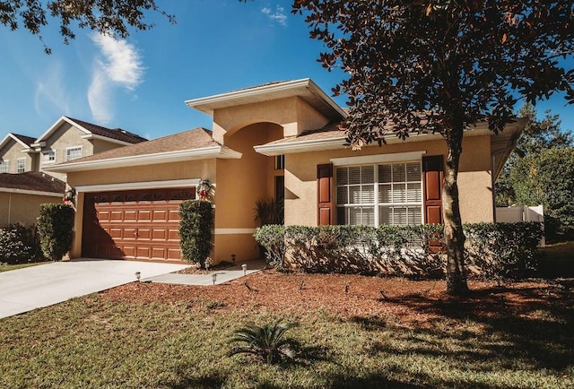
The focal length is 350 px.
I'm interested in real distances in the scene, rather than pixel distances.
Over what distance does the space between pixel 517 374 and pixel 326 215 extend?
21.0ft

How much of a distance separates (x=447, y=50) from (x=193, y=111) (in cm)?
977

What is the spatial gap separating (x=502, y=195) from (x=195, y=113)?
29300mm

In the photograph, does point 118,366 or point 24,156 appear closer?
point 118,366

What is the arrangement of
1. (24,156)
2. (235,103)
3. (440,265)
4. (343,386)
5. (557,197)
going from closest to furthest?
(343,386), (440,265), (235,103), (557,197), (24,156)

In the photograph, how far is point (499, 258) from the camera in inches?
302

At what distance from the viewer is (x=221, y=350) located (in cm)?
469

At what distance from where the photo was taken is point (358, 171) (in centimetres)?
989

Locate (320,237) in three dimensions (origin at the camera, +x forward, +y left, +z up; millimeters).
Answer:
(9398, -907, -1149)

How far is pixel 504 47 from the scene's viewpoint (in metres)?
5.70

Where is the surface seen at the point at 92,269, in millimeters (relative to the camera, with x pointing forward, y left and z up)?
(11086, 6177, -2382)

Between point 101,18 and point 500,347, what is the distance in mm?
8709

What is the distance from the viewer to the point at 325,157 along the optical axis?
1014 centimetres

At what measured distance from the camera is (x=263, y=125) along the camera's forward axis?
14.1 m

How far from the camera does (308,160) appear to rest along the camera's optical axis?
1042cm

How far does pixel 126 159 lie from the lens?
1242cm

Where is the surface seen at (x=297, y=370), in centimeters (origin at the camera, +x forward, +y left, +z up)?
(406, -12, -205)

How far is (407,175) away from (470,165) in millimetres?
1495

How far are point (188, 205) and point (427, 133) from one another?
6.93 meters

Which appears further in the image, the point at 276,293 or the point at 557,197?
the point at 557,197

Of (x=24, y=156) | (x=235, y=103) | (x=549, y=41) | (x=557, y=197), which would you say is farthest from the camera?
(x=24, y=156)

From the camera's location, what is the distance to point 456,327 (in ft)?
16.7

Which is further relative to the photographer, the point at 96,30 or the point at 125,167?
the point at 125,167
